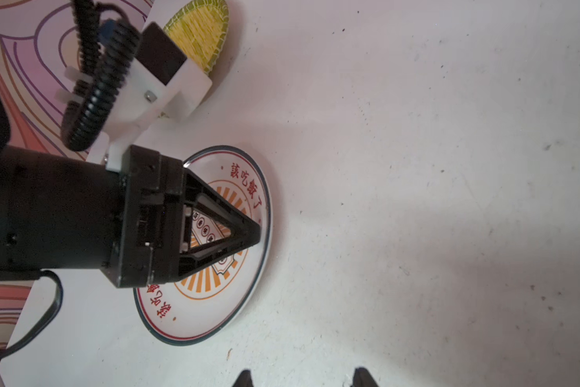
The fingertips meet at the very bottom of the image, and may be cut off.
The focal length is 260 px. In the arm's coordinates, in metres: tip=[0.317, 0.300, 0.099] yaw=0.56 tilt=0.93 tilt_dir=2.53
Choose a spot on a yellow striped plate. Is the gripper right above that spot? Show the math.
Yellow striped plate: at (202, 22)
Going straight down, the gripper lands at: (372, 368)
Gap right in the image ≈ -0.192 m
Gap up in the image ≈ 0.399 m
Image right, in the arm's axes = (cos(yaw), sin(yaw)) = (cos(0.56), sin(0.56)) = (0.847, 0.531)
Image up, in the arm's axes = (-sin(yaw), cos(yaw)) = (-0.531, 0.847)
Move = gap right * image right + gap up * image up = -0.192 * (0.847, 0.531) + 0.399 * (-0.531, 0.847) = (-0.374, 0.236) m
Goal = tip + move = (0.317, 0.300) + (-0.374, 0.236) = (-0.057, 0.536) m
Distance to move = sqrt((-0.374)^2 + 0.236^2) = 0.442 m
Lined up (within 0.02 m)? 0.442 >= 0.02, so no
